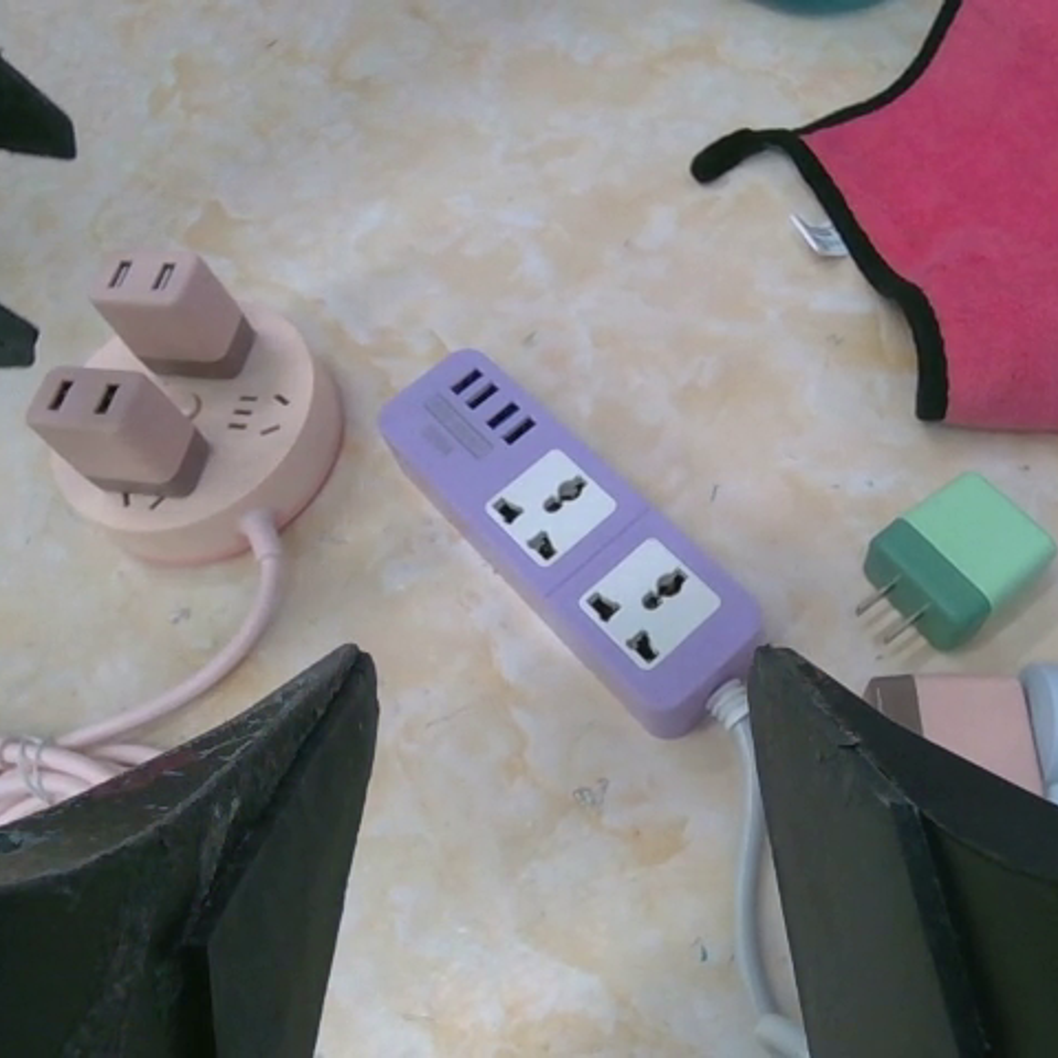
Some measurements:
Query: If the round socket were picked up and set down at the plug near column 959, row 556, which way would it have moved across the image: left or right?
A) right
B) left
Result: A) right
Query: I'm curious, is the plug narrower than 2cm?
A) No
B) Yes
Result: A) No
